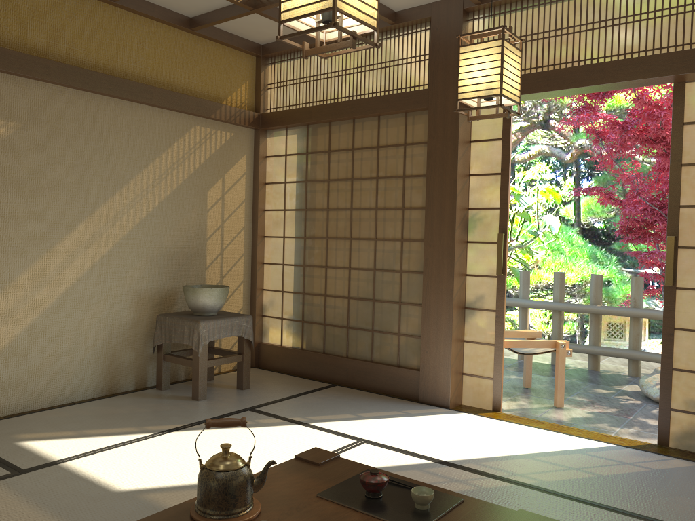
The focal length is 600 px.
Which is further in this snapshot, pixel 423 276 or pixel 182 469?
pixel 423 276

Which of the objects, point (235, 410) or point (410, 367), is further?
point (410, 367)

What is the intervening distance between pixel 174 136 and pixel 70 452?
2.63 metres

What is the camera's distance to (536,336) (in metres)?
5.47

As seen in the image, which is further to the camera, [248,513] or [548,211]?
[548,211]

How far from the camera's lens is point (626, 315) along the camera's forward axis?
20.2ft

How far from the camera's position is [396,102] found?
4.67 m

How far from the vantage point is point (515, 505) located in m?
2.78

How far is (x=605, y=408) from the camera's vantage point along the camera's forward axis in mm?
4945

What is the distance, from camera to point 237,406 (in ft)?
14.1

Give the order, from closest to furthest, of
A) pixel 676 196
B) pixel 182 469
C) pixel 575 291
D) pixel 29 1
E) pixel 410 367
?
pixel 182 469
pixel 676 196
pixel 29 1
pixel 410 367
pixel 575 291

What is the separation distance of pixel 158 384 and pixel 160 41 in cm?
271

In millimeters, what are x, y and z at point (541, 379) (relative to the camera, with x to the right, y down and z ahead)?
(1918, 1175, 5936)

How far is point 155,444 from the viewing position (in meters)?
3.46

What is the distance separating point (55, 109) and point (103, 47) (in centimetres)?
62

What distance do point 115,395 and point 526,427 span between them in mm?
2963

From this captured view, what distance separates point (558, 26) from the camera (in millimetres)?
3996

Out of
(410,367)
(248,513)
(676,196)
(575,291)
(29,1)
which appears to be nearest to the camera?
(248,513)

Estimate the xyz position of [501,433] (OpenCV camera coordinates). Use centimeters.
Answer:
(99, 111, 385)

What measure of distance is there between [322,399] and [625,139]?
410 cm

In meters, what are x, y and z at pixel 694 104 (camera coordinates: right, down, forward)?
(2.09, -0.94, 3.62)

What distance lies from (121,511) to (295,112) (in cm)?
364

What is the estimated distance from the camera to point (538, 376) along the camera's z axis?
6.09m
